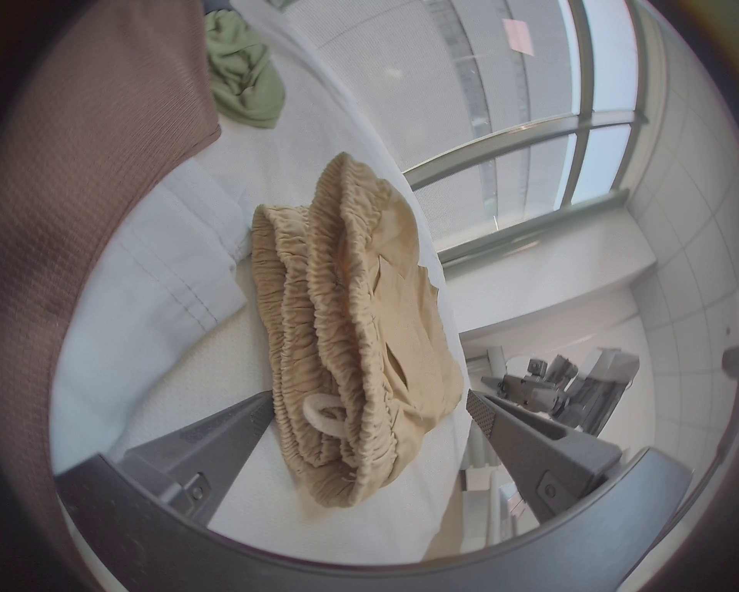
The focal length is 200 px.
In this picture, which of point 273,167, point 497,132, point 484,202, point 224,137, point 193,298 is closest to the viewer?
point 193,298

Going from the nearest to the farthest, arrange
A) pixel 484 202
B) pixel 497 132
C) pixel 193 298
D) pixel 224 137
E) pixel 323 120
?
pixel 193 298, pixel 224 137, pixel 323 120, pixel 497 132, pixel 484 202

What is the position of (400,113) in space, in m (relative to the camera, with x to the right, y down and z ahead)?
(0.185, -1.087, 0.922)

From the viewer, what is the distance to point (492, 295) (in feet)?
6.16

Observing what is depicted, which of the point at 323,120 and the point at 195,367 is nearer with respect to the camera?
the point at 195,367

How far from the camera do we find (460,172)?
127.2 cm

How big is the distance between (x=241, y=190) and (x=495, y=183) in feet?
6.29

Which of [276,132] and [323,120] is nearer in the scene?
[276,132]

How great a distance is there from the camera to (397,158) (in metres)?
1.22

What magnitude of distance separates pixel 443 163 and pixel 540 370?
1447 mm

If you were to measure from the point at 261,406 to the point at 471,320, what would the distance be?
2194 mm

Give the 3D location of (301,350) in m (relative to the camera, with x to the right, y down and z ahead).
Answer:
(-0.030, 0.024, 0.085)

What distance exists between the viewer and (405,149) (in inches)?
45.65

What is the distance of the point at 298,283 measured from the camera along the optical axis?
86mm

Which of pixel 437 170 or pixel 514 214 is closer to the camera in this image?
pixel 437 170

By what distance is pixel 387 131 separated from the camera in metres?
1.02

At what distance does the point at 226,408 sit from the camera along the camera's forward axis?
6.2 centimetres

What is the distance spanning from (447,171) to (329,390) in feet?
5.14

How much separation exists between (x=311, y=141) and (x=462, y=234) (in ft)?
6.97

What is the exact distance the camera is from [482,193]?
4.811 feet

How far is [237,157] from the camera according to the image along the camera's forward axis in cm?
10.0

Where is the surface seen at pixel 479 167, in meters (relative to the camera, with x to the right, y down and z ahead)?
(0.837, -0.973, 1.232)
